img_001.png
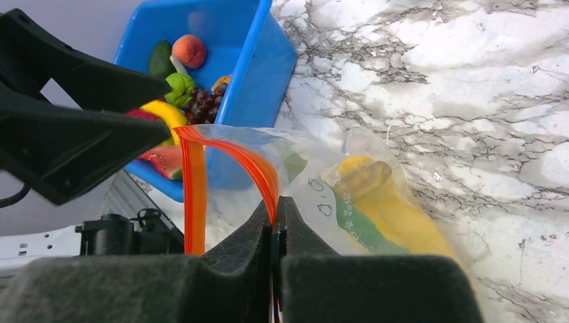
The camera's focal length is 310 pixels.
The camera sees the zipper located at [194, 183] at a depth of 16.4 cm.
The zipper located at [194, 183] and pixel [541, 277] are 30.9 cm apart.
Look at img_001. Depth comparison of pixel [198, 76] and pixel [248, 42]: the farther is pixel [198, 76].
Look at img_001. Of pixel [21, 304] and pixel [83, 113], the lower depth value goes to pixel [21, 304].
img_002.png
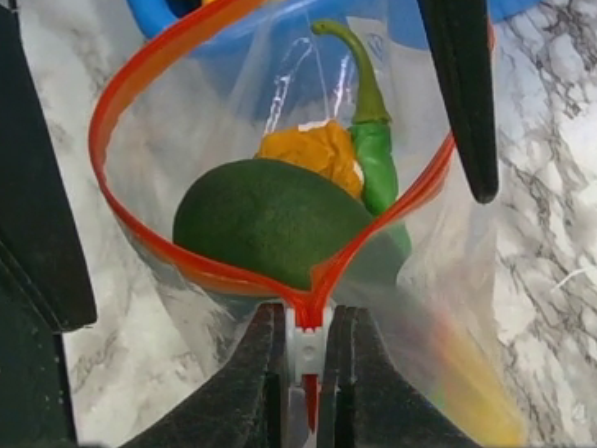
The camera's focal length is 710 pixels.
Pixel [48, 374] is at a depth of 42.6 cm.
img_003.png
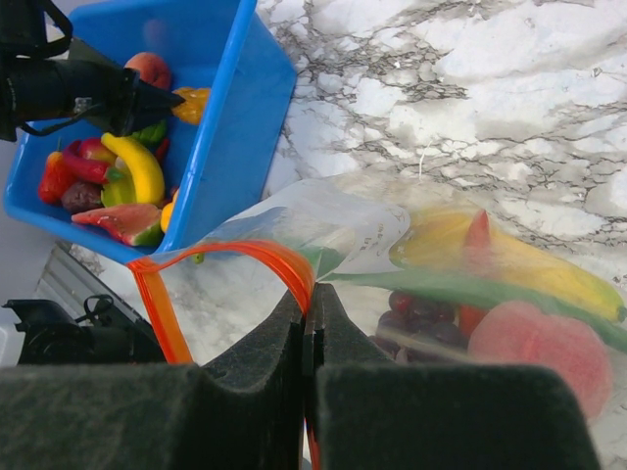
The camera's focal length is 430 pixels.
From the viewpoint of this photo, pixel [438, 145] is 39.7 cm away.
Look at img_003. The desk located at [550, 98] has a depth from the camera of 34.9 cm.
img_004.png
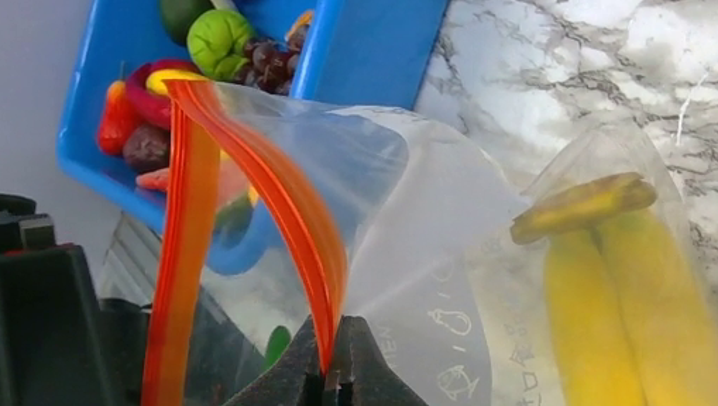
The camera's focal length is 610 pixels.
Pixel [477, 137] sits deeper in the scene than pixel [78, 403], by 27.8 cm.
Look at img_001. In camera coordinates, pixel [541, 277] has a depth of 26.4 cm.
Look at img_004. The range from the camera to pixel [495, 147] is 41.0 cm.
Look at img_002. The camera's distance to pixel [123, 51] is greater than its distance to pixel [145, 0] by 14.7 cm.
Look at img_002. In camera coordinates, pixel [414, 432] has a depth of 8.0 cm.
